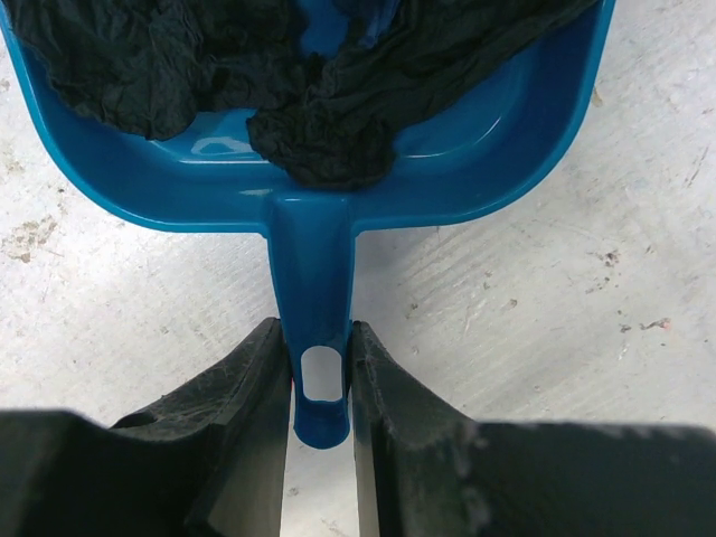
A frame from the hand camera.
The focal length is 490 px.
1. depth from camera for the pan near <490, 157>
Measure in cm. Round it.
12 cm
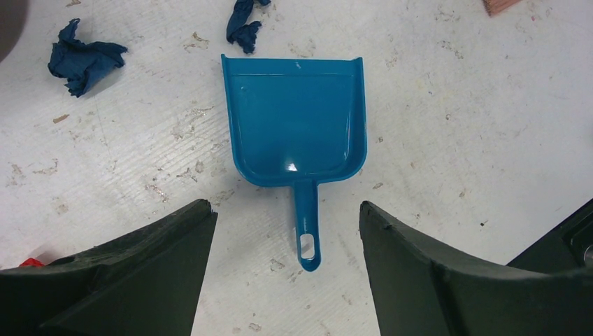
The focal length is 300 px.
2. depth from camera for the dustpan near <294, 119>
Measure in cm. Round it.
27 cm
